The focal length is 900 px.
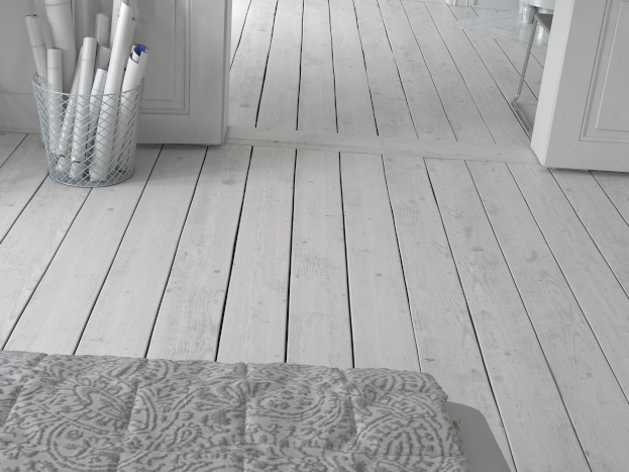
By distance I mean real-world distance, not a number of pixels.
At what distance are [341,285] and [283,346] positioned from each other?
37 centimetres

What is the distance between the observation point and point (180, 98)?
344 cm

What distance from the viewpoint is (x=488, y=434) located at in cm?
129

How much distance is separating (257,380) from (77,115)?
6.84 ft

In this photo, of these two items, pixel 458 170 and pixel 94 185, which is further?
pixel 458 170

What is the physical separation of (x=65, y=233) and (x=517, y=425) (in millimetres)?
1514

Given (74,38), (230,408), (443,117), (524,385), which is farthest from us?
(443,117)

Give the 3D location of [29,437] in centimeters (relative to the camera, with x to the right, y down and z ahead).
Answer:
(-33, 24, 110)

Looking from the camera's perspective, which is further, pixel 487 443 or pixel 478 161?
pixel 478 161

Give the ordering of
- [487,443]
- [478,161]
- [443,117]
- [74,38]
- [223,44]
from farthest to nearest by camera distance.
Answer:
[443,117] → [478,161] → [223,44] → [74,38] → [487,443]

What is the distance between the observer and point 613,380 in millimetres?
2323

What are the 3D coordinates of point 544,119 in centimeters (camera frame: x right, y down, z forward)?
(95, -48, 363)

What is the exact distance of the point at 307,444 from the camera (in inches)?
44.6

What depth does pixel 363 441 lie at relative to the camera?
1146mm

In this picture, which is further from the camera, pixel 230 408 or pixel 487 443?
pixel 487 443

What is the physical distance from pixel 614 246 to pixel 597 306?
17.7 inches

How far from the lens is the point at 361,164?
353cm

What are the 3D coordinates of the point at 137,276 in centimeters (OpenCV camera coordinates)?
(-51, 11, 265)

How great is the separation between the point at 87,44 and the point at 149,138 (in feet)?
1.62

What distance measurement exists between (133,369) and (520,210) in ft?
7.32

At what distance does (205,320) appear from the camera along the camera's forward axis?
246cm

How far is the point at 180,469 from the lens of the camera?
1.08 m

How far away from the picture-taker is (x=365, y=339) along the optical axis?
243 cm
